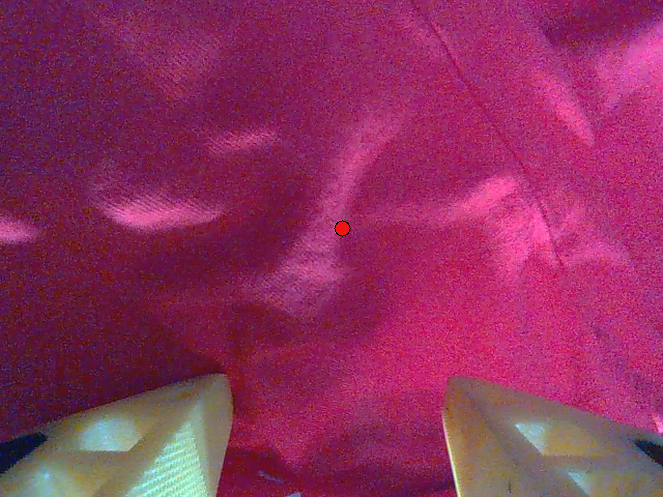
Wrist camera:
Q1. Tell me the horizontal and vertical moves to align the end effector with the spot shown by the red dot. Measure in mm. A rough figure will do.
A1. right 1 millimetre, up 34 millimetres

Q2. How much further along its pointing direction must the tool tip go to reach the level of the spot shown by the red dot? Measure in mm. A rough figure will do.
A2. about 19 millimetres

